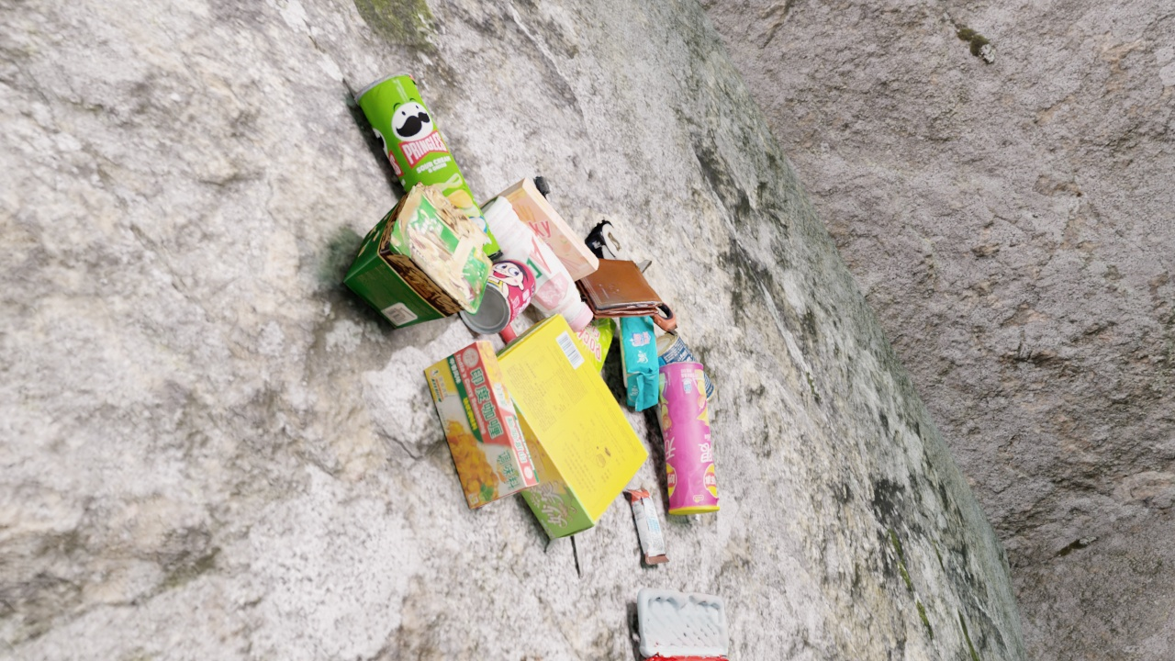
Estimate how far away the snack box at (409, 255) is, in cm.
85.5
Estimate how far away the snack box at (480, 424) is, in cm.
86.1
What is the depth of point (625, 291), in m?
1.15
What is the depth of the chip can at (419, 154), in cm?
97.7
